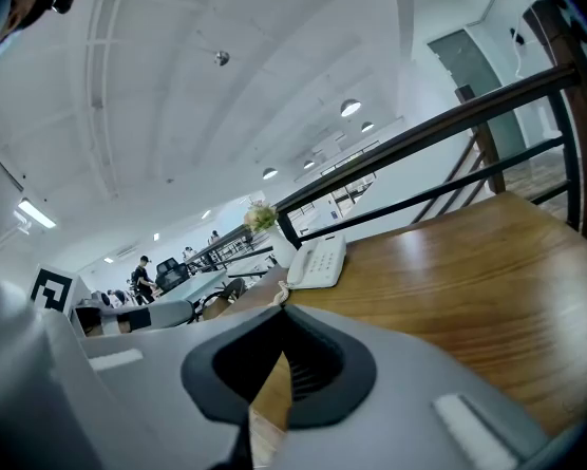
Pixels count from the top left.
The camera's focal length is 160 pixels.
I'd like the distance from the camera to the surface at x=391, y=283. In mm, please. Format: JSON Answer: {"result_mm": 454}
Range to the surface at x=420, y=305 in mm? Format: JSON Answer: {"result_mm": 320}
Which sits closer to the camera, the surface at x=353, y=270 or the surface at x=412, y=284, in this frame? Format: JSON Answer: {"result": "surface at x=412, y=284"}
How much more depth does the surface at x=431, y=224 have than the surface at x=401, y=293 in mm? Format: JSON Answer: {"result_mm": 190}
